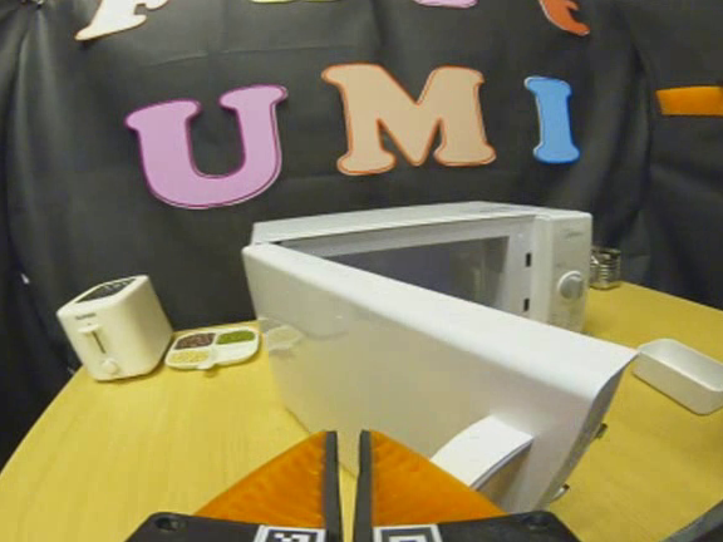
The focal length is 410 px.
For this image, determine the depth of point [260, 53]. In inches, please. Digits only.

25.3

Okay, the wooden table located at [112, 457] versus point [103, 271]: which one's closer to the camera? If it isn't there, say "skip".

wooden table located at [112, 457]

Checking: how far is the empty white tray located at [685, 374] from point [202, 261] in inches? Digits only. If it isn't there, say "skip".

31.2

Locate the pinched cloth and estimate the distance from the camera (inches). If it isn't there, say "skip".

skip

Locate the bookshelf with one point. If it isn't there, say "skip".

skip

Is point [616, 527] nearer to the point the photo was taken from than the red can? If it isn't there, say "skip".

skip

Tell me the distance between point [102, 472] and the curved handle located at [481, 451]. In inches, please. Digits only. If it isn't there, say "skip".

15.4

